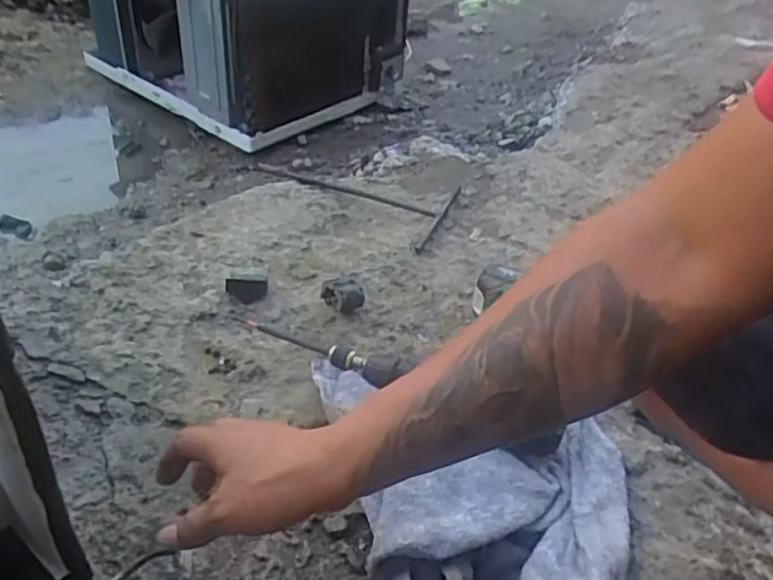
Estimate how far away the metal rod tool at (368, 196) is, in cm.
100.1
